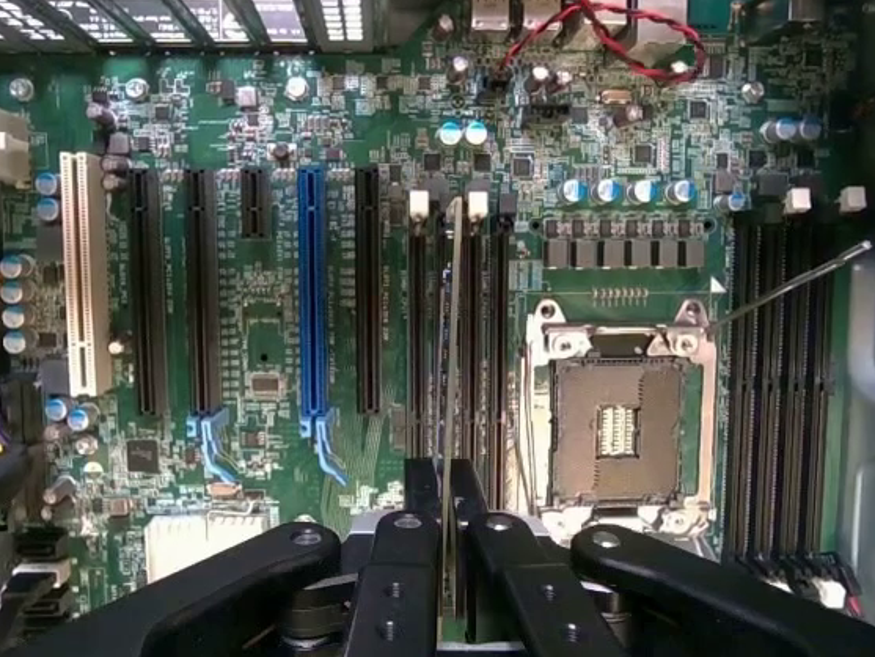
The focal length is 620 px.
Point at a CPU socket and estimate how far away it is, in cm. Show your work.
Pixel: (615, 428)
Endpoints: (553, 420), (715, 420)
Span in the image = 715 − 553 = 162 px
Real span ≈ 6.4 cm
Distance from the camera = focal length × real span / span in the image = 620 × 6.4 / 162 = 24.5 cm
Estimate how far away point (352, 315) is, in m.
0.234
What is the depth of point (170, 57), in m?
0.225
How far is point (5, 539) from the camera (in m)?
0.231
